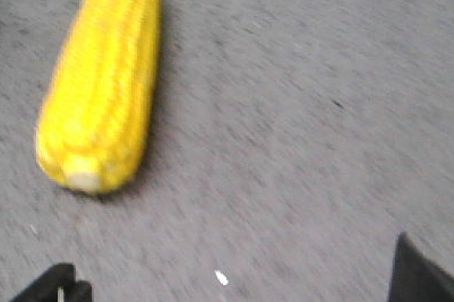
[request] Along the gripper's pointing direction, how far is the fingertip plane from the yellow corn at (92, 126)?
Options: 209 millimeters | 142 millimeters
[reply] 142 millimeters
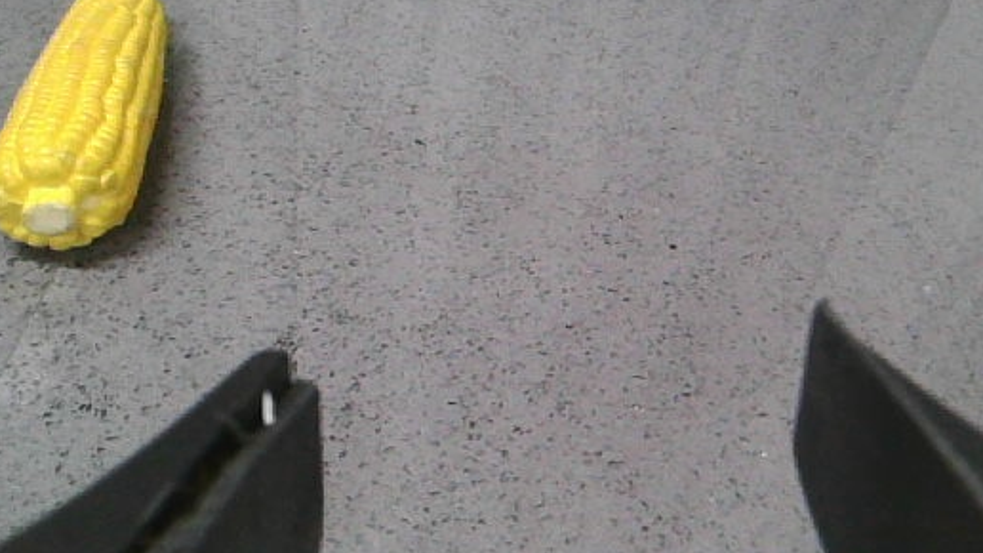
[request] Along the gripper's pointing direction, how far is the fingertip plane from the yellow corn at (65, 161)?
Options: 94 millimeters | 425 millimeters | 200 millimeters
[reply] 200 millimeters
